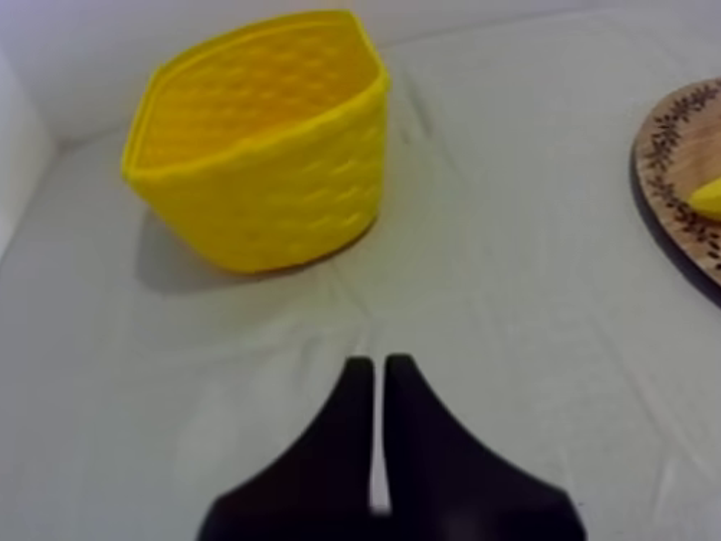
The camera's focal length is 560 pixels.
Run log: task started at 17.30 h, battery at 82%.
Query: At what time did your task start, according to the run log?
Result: 17.30 h
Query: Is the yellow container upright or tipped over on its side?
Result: Upright
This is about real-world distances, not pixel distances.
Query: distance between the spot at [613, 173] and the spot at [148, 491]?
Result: around 412 mm
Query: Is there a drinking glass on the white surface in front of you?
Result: No, there isn't.
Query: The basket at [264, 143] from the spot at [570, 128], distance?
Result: around 281 mm
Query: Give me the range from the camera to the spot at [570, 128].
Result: around 457 mm
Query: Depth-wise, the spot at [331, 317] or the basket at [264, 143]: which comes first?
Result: the basket at [264, 143]
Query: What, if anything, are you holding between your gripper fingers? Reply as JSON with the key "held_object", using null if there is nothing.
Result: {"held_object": null}
